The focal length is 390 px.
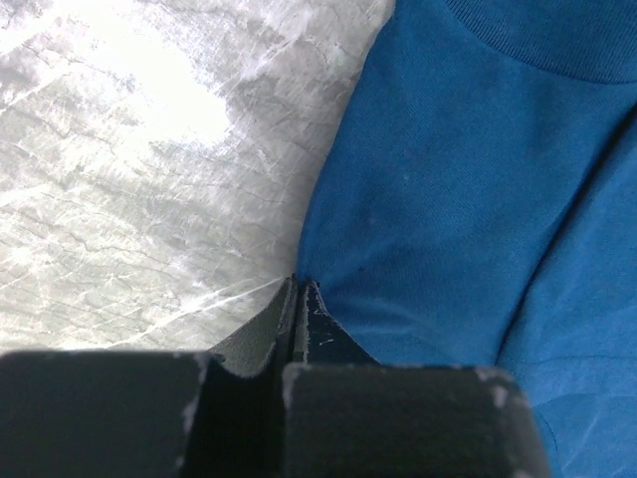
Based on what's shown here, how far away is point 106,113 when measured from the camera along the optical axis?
118 millimetres

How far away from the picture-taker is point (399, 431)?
3.0cm

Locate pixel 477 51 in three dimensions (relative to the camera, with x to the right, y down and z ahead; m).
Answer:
(0.049, -0.058, 0.117)

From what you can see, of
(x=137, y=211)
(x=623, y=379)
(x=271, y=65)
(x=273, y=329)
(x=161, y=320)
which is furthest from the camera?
(x=623, y=379)

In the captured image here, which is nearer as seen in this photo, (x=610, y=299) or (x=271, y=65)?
(x=271, y=65)

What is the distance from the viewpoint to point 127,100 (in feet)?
0.383

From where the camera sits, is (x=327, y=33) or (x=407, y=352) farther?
(x=407, y=352)

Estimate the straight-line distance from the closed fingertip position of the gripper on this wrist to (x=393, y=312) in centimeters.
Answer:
4.0

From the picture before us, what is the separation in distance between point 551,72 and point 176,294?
0.154m

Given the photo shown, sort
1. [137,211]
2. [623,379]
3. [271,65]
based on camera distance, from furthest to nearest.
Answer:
1. [623,379]
2. [137,211]
3. [271,65]

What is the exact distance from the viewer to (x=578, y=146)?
0.427 feet

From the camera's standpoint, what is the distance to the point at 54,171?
127 mm

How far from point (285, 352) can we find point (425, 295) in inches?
3.57

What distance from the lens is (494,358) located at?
0.183 m

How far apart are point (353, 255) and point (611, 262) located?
107 millimetres

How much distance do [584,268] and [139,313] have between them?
7.20 inches

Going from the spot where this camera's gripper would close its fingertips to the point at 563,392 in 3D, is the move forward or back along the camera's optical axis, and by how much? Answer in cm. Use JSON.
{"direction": "forward", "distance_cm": 4.9}

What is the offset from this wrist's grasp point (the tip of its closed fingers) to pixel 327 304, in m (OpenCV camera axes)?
(0.010, 0.008, 0.008)

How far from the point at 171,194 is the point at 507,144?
0.379ft

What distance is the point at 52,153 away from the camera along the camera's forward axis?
0.406 ft

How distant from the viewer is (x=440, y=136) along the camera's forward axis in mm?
128

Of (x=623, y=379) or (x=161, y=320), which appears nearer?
(x=161, y=320)

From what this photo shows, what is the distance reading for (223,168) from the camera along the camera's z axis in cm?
13.0

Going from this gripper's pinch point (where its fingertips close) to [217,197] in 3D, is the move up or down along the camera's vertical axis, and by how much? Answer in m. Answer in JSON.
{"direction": "up", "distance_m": 0.033}

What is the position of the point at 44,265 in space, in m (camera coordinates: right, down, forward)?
(-0.102, 0.009, 0.145)

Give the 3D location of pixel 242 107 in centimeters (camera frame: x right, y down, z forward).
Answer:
(-2.3, -4.2, 12.0)

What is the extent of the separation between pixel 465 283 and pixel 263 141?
0.315ft
